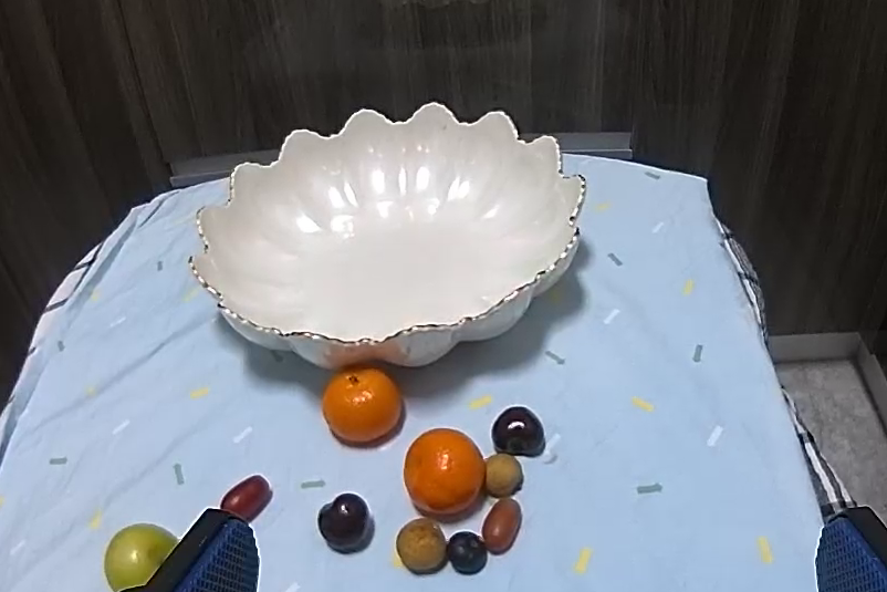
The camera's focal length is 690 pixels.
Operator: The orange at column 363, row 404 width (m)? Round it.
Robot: roughly 0.05 m
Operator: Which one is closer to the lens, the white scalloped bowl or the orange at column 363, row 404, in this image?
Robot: the orange
